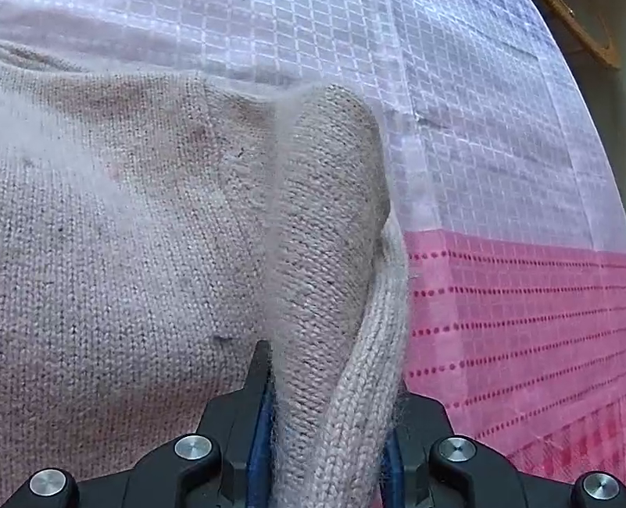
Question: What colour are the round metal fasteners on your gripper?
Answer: Silver

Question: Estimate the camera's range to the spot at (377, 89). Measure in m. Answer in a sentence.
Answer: It's 0.279 m away.

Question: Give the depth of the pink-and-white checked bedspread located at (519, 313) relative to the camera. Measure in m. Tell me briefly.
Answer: About 0.294 m.

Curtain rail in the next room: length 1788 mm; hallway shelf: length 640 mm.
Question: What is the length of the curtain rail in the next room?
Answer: 1788 mm

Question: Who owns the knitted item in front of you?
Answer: I can't tell from the photo.

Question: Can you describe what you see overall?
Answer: My gripper's two jaws are around a raised fold of knitted fabric. The fabric lies on a patterned cloth with differently coloured sections. Part of something curved shows in the upper right corner, beyond the edge of the cloth.

